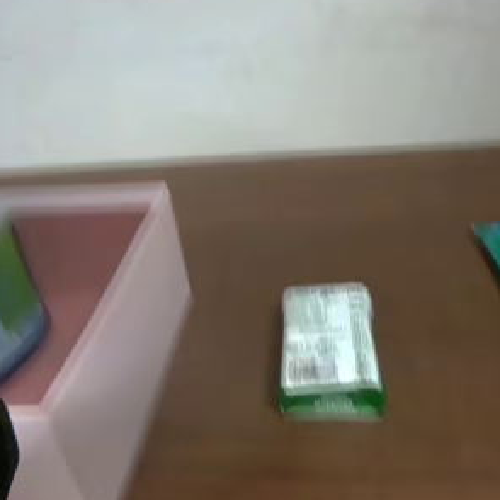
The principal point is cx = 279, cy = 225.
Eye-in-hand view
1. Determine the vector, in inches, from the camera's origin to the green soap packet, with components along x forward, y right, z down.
[11.6, 1.1, 3.2]
